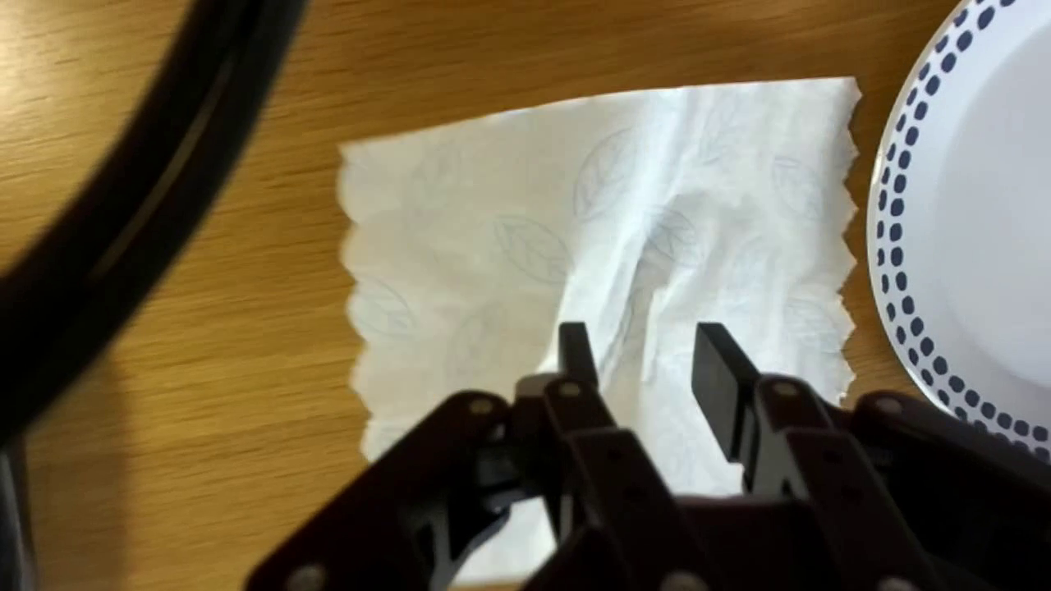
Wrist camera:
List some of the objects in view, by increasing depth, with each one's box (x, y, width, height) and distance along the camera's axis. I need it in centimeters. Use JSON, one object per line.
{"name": "white paper towel", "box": [339, 79, 521, 502], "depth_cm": 27.8}
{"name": "white plate", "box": [867, 0, 184, 461], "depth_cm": 28.9}

